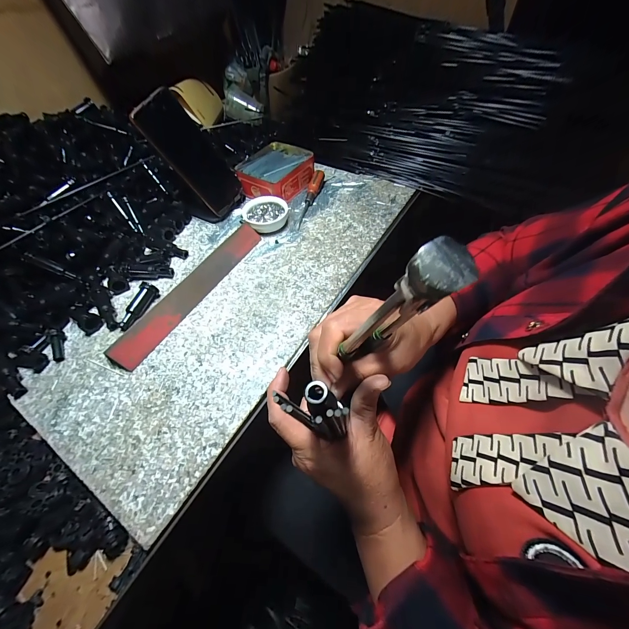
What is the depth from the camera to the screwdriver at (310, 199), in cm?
49.3
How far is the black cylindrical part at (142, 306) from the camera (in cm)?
36.8
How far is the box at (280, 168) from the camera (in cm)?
51.7
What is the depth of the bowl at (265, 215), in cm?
46.3
